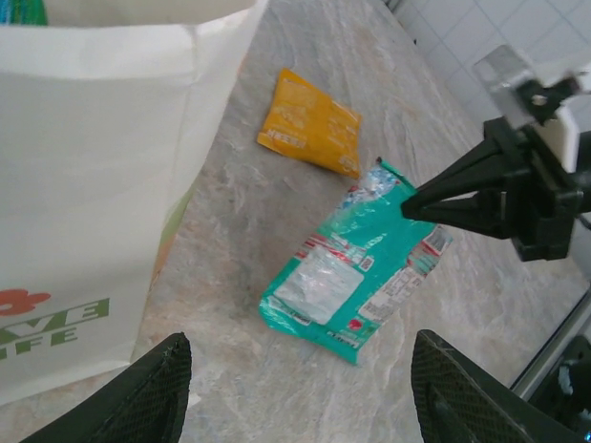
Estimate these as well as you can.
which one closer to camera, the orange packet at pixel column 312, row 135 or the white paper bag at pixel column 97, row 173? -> The white paper bag
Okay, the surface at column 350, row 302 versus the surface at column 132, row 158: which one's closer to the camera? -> The surface at column 132, row 158
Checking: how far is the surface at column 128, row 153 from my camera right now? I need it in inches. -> 3.6 inches
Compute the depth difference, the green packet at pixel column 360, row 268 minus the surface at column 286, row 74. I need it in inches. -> -8.2 inches
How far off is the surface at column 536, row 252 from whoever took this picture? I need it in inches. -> 10.0 inches
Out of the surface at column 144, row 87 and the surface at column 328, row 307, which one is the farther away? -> The surface at column 328, row 307
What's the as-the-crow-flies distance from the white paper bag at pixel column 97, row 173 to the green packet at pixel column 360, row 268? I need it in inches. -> 9.5 inches
